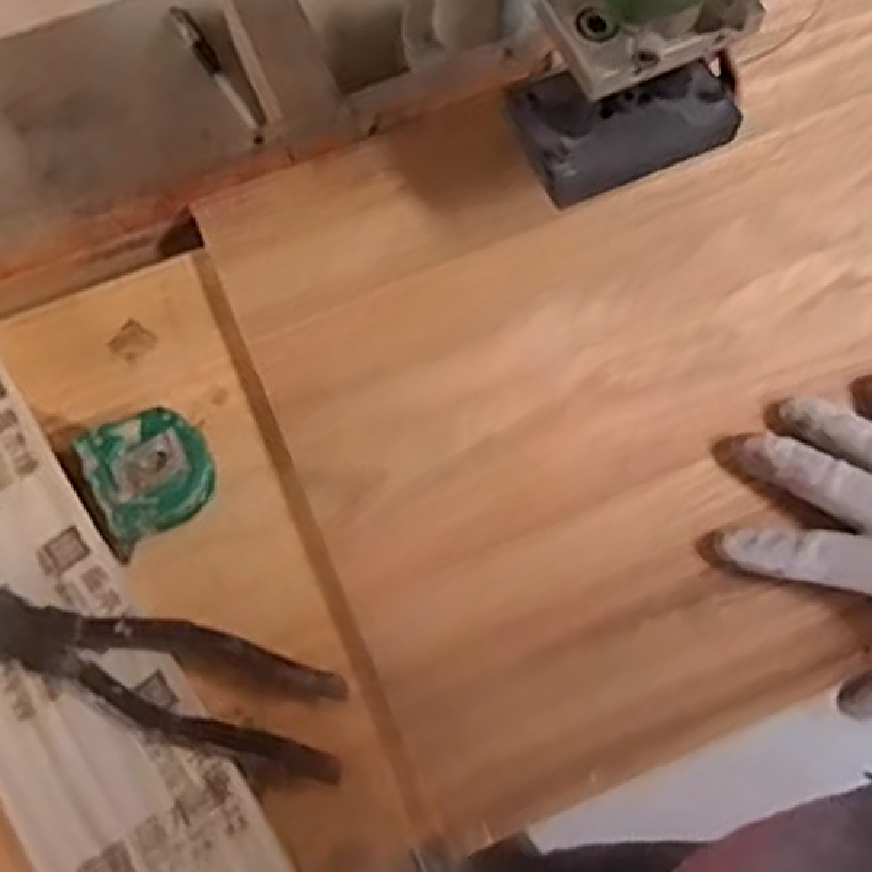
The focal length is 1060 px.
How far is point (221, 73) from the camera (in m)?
0.732
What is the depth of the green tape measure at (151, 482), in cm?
51.0
